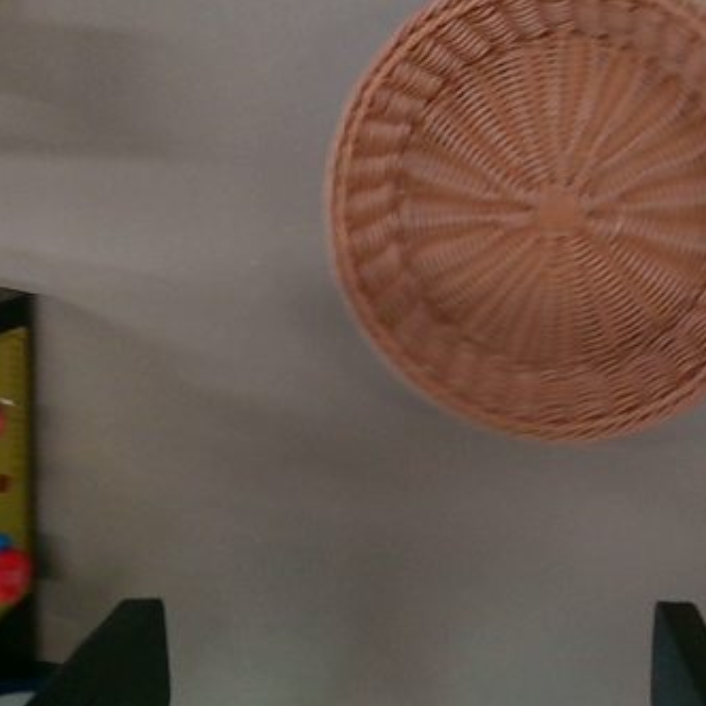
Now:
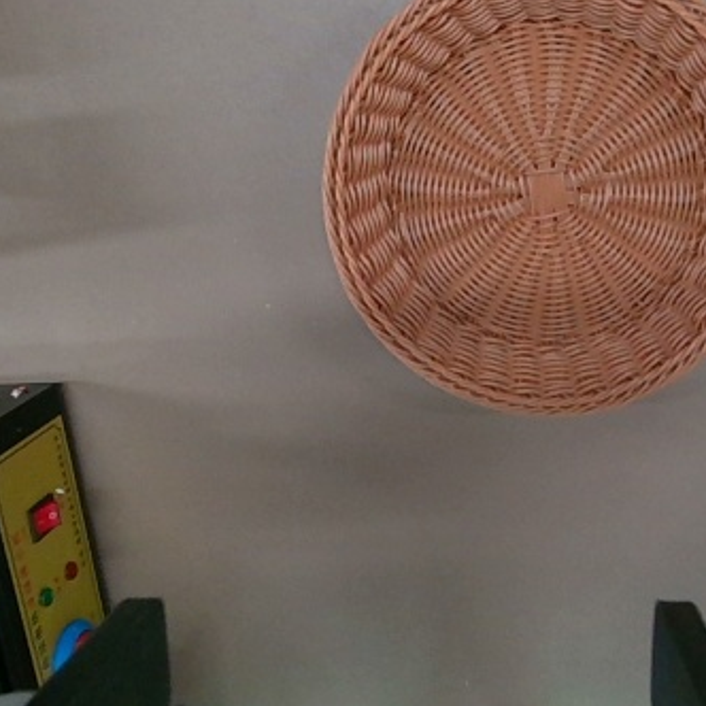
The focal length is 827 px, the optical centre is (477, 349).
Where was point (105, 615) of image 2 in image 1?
[28, 535]
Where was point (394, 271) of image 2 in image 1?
[387, 255]
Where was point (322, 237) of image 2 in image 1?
[319, 205]
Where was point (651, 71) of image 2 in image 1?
[689, 110]
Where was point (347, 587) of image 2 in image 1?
[275, 561]
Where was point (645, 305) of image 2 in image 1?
[632, 345]
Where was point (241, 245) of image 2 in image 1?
[240, 196]
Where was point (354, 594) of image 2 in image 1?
[280, 569]
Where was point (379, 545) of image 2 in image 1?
[316, 526]
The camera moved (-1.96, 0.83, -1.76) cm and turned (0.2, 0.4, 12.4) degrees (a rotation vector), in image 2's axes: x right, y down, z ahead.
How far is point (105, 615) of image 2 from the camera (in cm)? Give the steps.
Same point in image 1: (28, 535)
Lens distortion: small
Corrected for the turn = (28, 535) rotated by (-0.2, -0.4, -12.4) degrees = (71, 632)
Shift in x = 71 - 105 = -34 px
Pixels from centre = 71 - 477 = -406 px
Depth = (focal length * move right - pixels from centre * move ahead) / shift = (827 * (-1.96) - (-406) * (-1.76)) / (-34) = (-1620.92 - 714.56) / (-34) = -2335.48 / (-34) = 68.7 cm
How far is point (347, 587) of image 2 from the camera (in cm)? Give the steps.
Same point in image 1: (275, 561)
Lens distortion: small
Corrected for the turn = (275, 561) rotated by (-0.2, -0.4, -12.4) degrees = (319, 604)
Shift in x = 319 - 347 = -28 px
Pixels from centre = 319 - 477 = -158 px
Depth = (focal length * move right - pixels from centre * move ahead) / shift = (827 * (-1.96) - (-158) * (-1.76)) / (-28) = (-1620.92 - 278.08) / (-28) = -1899 / (-28) = 67.8 cm
